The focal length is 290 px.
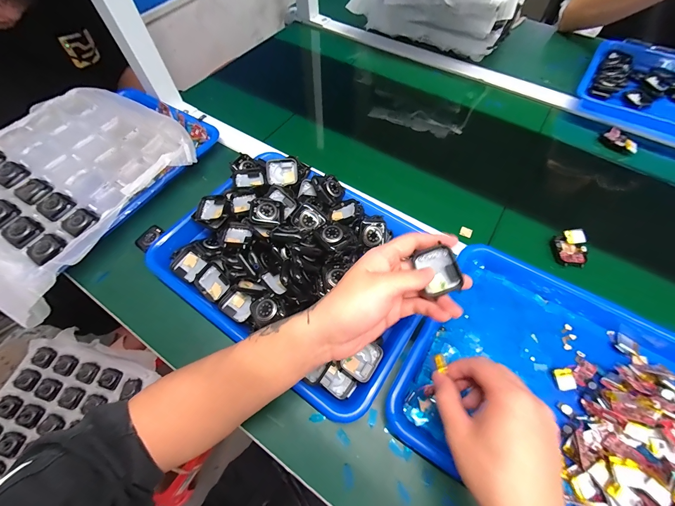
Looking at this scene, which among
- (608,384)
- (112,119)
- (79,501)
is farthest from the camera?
(112,119)

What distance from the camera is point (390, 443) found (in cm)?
30.1

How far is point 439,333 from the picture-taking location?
0.346 metres

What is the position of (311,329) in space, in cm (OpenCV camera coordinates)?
(-2.1, 6.2, 23.6)

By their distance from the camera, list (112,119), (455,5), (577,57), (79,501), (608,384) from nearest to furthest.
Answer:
(79,501), (608,384), (112,119), (455,5), (577,57)

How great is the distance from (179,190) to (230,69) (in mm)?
360

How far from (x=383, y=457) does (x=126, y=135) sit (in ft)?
1.906

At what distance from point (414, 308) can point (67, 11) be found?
83.6 centimetres

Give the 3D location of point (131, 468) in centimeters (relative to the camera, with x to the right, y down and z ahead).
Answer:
(-17.4, 18.2, 24.8)

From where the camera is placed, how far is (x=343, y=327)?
0.230m

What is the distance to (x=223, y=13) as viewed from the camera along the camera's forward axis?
115.6 cm

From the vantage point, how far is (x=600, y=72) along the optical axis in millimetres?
557

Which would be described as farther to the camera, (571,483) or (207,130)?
(207,130)

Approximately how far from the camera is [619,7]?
1.888 feet

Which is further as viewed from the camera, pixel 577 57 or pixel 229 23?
pixel 229 23

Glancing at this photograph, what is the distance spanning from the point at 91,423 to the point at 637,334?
0.582 m

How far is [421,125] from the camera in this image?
76.9cm

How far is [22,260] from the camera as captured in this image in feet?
1.174

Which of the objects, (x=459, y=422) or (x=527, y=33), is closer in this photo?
(x=459, y=422)

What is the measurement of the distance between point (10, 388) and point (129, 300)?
16.79 inches

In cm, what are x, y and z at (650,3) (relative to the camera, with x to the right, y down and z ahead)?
(57.2, -45.6, 53.6)

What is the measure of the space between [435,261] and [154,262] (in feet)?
1.094

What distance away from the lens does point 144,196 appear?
416mm
